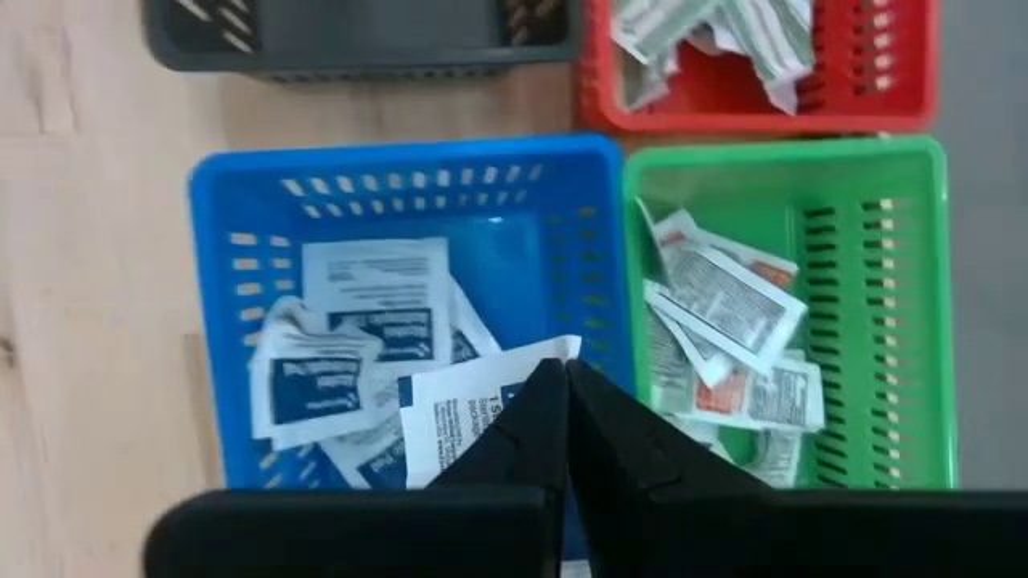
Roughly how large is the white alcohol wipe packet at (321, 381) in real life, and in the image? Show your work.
True span: about 4.0 cm
Opposite edges: (316, 314), (326, 437)
Span in the image = sqrt((326 - 316)^2 + (437 - 314)^2) = 123 px
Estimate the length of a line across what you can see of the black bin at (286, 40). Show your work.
True span: about 10.9 cm
Opposite edges: (150, 40), (579, 40)
Span in the image = 579 - 150 = 429 px
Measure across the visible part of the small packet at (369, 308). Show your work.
True span: about 4.5 cm
Opposite edges: (316, 310), (449, 306)
Span in the image = sqrt((449 - 316)^2 + (310 - 306)^2) = 133 px
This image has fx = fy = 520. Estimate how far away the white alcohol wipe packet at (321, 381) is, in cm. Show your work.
Depth = focal length * true span / span in the image = 520 * 4.0 / 123 = 16.9 cm
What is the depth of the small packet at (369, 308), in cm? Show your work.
Depth = focal length * true span / span in the image = 520 * 4.5 / 133 = 17.6 cm
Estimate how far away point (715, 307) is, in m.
0.19
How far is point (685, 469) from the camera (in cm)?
6.2
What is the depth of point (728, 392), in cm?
19.9
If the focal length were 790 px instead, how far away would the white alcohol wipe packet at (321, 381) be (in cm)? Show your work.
Depth = focal length * true span / span in the image = 790 * 4.0 / 123 = 25.7 cm
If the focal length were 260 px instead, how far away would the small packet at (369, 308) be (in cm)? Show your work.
Depth = focal length * true span / span in the image = 260 * 4.5 / 133 = 8.8 cm
